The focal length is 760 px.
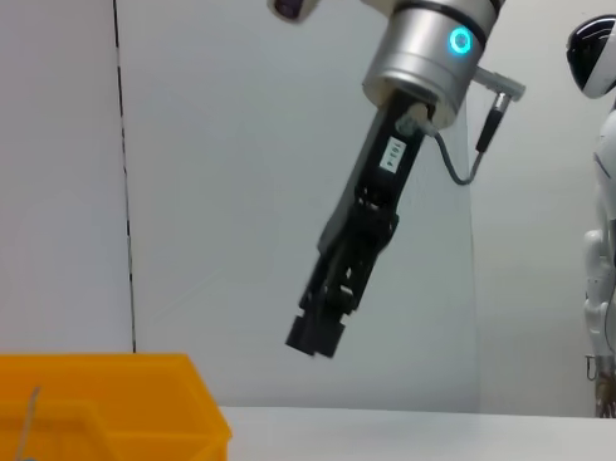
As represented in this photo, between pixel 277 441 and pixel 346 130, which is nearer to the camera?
pixel 277 441

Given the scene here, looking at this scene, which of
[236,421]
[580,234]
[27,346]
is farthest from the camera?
[580,234]

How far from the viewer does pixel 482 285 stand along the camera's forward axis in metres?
2.512

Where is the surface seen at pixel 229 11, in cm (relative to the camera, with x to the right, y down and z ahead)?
(-8.8, -24.5, 85.7)

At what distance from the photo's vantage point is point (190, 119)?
2.869 ft

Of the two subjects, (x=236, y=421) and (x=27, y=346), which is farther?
(x=236, y=421)

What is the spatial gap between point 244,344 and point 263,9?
1.251 ft

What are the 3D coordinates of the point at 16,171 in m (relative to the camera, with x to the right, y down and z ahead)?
(-0.266, -0.054, 0.700)

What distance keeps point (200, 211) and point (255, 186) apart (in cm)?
7.2

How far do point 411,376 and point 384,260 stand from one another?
0.436 feet

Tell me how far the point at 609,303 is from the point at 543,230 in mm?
369

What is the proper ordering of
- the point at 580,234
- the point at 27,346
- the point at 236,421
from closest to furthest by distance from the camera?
the point at 27,346, the point at 236,421, the point at 580,234

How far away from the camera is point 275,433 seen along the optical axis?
2.531ft

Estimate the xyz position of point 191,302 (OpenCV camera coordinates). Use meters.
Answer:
(-0.136, 0.084, 0.893)

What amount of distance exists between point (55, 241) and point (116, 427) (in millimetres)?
240

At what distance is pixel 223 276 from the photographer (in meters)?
0.884

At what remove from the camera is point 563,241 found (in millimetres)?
2447

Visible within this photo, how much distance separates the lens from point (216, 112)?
86.9 cm

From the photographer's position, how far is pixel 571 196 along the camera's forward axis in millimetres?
2436

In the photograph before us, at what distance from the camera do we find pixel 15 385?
0.610m

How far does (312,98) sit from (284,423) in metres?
0.355

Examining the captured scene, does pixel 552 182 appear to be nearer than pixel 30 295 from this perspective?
No

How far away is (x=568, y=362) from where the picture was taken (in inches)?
96.94
